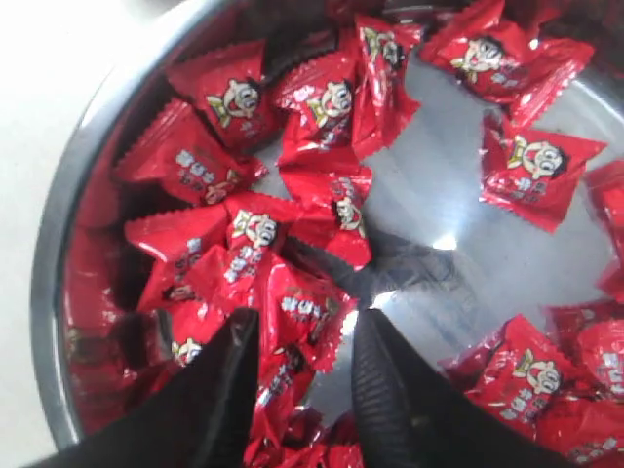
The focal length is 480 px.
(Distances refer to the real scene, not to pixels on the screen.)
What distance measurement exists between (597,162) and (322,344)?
10.9 cm

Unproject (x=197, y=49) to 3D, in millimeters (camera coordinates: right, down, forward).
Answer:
(-30, -44, 130)

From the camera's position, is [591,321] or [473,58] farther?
[591,321]

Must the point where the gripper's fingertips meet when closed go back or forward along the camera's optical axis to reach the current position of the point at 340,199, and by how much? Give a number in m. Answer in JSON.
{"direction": "forward", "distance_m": 0.024}

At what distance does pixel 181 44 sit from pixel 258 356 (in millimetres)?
81

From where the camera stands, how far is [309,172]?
0.158m

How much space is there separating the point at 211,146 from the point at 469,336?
0.357 feet

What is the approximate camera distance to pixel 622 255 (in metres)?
0.164

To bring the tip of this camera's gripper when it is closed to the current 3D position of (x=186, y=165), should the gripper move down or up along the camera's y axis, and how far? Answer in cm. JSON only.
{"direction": "up", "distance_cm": 4.6}

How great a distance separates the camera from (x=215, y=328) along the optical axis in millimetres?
148

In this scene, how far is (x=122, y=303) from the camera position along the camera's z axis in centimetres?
15.4

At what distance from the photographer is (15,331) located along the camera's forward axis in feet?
0.561

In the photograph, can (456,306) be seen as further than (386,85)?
Yes

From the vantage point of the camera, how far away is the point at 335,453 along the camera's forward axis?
164 millimetres

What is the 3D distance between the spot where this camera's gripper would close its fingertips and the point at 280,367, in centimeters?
3.7

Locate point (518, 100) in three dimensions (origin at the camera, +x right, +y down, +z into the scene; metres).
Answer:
(0.065, -0.035, 0.151)

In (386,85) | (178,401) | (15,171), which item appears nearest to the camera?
(178,401)

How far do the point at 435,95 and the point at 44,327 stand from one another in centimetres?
13.5

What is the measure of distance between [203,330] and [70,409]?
41 millimetres

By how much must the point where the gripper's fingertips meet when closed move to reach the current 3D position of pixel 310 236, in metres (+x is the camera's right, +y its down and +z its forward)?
(0.001, -0.025, 0.025)

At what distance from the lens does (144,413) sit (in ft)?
0.234

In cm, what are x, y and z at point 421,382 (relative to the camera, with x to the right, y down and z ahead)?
(1.9, 2.9, 8.3)

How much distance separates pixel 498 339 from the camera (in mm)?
167

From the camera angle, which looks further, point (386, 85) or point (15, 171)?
point (15, 171)

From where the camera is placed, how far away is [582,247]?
165 mm

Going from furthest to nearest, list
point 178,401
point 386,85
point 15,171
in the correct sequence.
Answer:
point 15,171, point 386,85, point 178,401

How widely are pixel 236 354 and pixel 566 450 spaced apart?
4.77 inches
